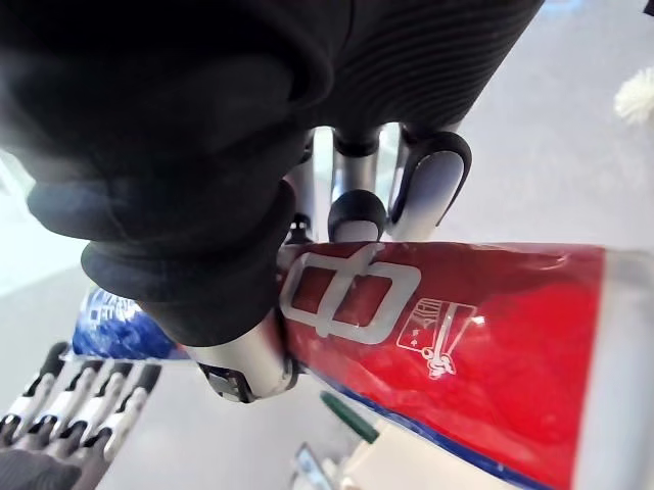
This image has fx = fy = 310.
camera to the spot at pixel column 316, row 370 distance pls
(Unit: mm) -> About 82 millimeters
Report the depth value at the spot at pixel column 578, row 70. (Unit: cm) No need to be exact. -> About 34 centimeters
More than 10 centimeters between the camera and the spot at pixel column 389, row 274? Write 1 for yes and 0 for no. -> 0
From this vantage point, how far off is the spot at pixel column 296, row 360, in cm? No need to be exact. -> About 9 centimeters
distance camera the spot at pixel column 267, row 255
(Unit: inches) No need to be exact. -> About 3 inches
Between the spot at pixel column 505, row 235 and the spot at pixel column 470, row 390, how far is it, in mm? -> About 486 millimeters
